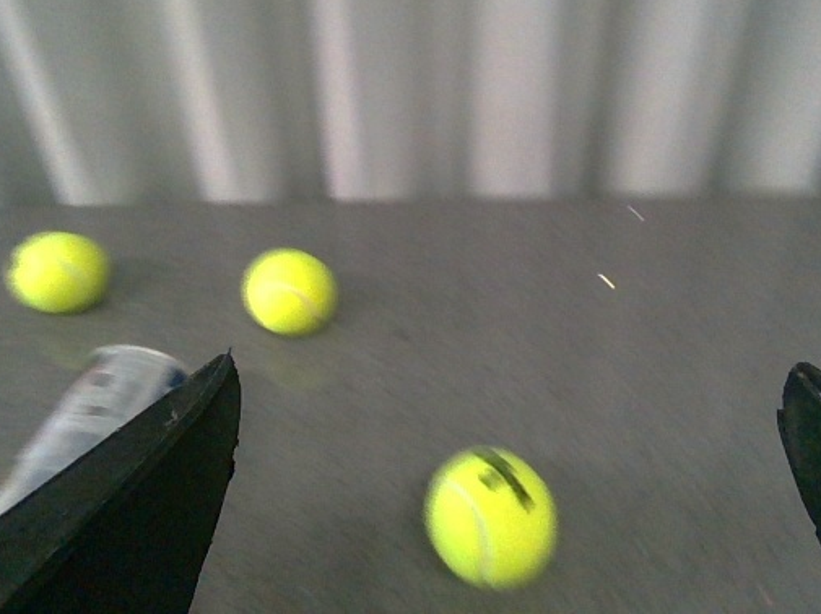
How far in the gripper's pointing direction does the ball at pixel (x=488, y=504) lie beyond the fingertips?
Something like 0.137 meters.
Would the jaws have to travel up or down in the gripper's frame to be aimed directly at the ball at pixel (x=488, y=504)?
Shift down.
